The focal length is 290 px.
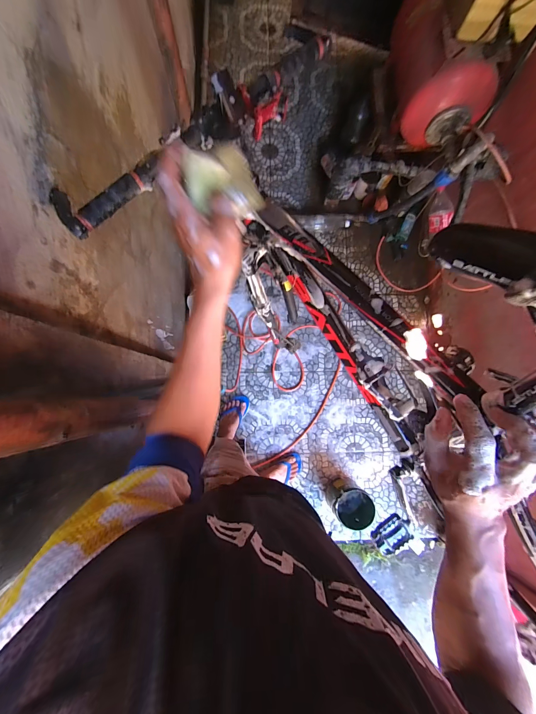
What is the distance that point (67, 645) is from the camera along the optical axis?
0.14 meters

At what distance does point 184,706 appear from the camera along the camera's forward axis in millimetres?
136

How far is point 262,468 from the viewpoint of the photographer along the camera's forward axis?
56.38 inches

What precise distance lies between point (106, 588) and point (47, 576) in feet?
0.12

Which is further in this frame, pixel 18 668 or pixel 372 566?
pixel 372 566

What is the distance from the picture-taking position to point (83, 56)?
570mm

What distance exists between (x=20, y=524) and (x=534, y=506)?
4.376ft

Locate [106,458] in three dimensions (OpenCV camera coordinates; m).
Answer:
(-0.273, 0.172, 0.484)

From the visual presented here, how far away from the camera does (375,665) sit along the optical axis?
19.8 cm

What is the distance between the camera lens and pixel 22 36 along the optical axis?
419 mm

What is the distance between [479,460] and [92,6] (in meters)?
1.06

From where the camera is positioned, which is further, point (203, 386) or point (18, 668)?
point (203, 386)

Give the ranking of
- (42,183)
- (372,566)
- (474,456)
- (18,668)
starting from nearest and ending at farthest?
(18,668), (474,456), (42,183), (372,566)

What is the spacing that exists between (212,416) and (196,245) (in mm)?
233

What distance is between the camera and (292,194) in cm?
157.4

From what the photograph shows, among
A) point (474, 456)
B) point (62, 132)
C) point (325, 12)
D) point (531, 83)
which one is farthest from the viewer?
point (325, 12)

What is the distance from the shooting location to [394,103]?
122.0cm

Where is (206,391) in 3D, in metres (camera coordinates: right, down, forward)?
(-0.084, 0.048, 0.394)

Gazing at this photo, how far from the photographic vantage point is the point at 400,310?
155.8 cm

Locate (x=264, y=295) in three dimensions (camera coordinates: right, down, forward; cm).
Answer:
(-1.1, -17.0, 79.3)

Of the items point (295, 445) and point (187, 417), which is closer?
point (187, 417)

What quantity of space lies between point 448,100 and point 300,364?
117.0 cm

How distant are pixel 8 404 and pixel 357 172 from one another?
1.53 meters
